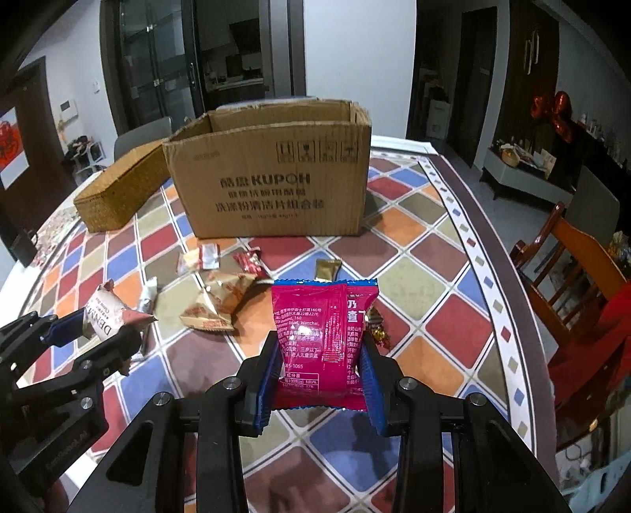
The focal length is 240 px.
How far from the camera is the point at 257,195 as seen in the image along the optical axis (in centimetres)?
26.3

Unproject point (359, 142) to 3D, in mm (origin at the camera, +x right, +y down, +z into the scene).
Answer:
(39, -126, 211)

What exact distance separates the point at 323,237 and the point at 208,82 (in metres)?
3.996

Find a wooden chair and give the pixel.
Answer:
[572,276]

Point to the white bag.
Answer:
(107, 312)

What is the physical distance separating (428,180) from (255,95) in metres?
3.291

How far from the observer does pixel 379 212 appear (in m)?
0.351

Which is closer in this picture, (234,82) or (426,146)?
(426,146)

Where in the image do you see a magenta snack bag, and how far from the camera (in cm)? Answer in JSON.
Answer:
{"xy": [320, 336], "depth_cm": 9.9}

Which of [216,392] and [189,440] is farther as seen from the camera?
[189,440]

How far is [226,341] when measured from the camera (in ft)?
0.722

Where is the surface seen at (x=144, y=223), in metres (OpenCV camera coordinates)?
(-0.325, -0.089, 0.361)

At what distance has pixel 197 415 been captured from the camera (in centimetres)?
6.0

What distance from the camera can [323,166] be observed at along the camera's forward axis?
0.234 m

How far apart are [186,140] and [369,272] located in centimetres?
25.3

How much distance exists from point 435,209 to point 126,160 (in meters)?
0.670

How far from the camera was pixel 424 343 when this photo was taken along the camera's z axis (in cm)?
21.4

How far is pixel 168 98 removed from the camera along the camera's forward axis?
1165 mm

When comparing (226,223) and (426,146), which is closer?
(226,223)

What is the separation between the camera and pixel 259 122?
1.032 ft
